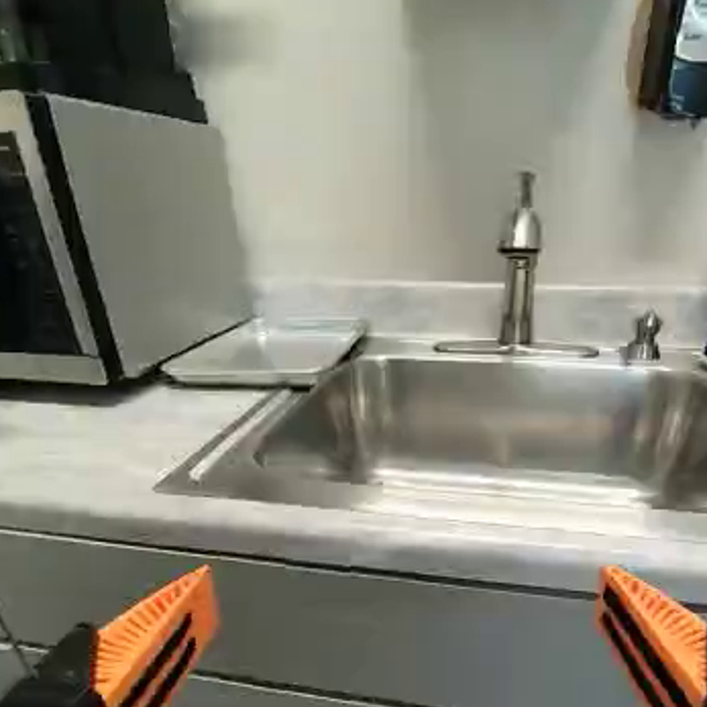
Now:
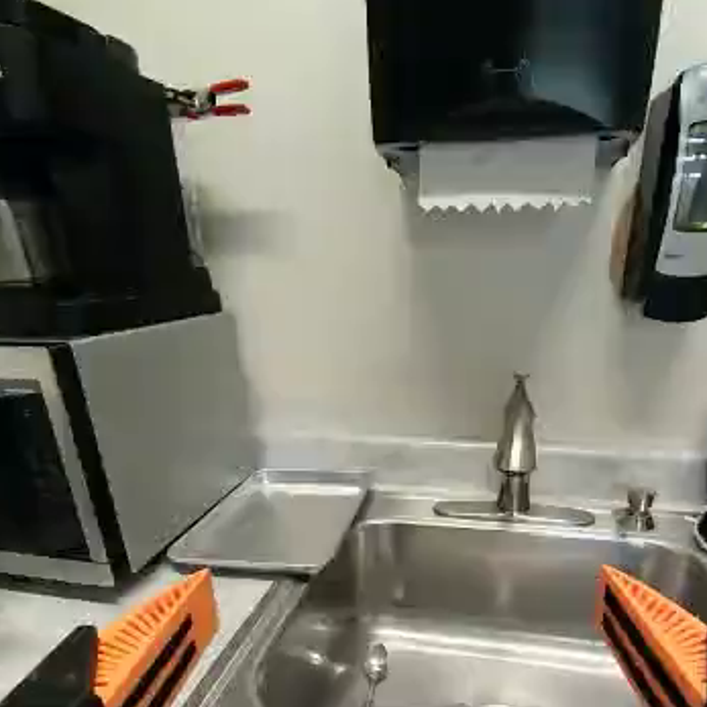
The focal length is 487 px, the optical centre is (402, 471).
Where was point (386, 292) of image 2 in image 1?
[384, 108]
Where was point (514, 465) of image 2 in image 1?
[520, 242]
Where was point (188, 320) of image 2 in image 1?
[173, 120]
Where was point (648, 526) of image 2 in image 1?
[654, 355]
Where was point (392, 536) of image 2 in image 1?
[390, 374]
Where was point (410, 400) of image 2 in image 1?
[410, 237]
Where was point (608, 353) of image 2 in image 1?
[619, 174]
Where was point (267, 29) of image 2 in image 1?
out of view
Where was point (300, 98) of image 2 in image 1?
out of view
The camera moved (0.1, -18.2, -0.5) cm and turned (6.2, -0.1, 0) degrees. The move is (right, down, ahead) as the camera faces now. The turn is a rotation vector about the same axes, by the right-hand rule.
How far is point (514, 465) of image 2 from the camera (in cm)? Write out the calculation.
In image 1: (520, 242)
Lens distortion: small
Without the rotation = (520, 242) rotated by (-6.2, 0.1, 0) degrees = (516, 303)
Parallax in y = 303 − 465 = -162 px
Pixels from centre = 303 − 471 = -168 px
Depth = (focal length × move down − pixels from centre × move ahead) ÷ parallax = (487 × (-18.2) − (-168) × (-0.5)) ÷ (-162) = (-8863.4 − 84) ÷ (-162) = -8947.4 ÷ (-162) = 55.2 cm
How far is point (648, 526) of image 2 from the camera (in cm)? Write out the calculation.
In image 1: (654, 355)
Lens distortion: small
Without the rotation = (654, 355) rotated by (-6.2, 0.1, 0) degrees = (650, 409)
Parallax in y = 409 − 526 = -117 px
Pixels from centre = 409 − 471 = -62 px
Depth = (focal length × move down − pixels from centre × move ahead) ÷ parallax = (487 × (-18.2) − (-62) × (-0.5)) ÷ (-117) = (-8863.4 − 31) ÷ (-117) = -8894.4 ÷ (-117) = 76.0 cm
